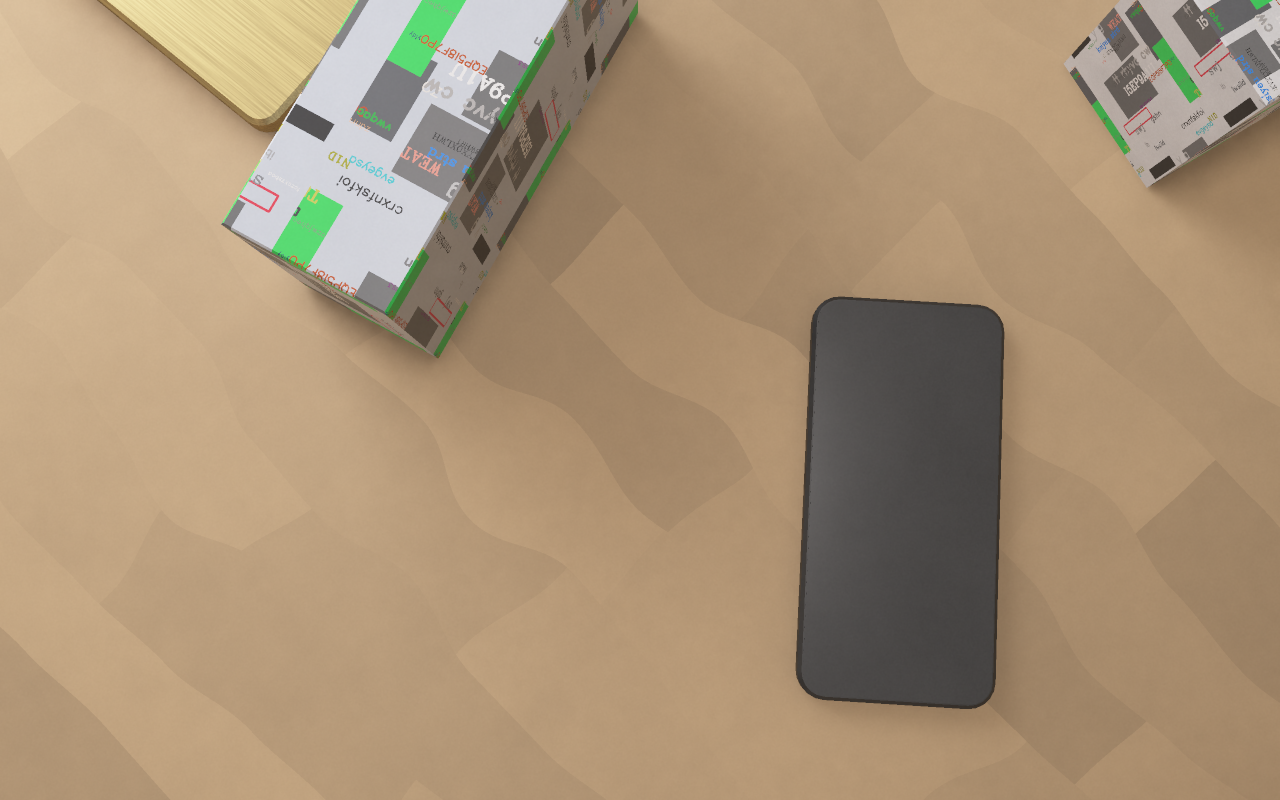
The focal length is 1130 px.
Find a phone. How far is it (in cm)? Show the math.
Location: (901, 503)
Opposite edges: (894, 704), (912, 301)
Span in pixels = sqrt((912 - 894)^2 + (704 - 301)^2) = 403 px
Real span: about 16.0 cm
Depth = focal length * real span / span in pixels = 1130 * 16.0 / 403 = 44.9 cm
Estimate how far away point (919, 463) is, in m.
0.45
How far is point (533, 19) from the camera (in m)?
0.38
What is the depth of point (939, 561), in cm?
44.6
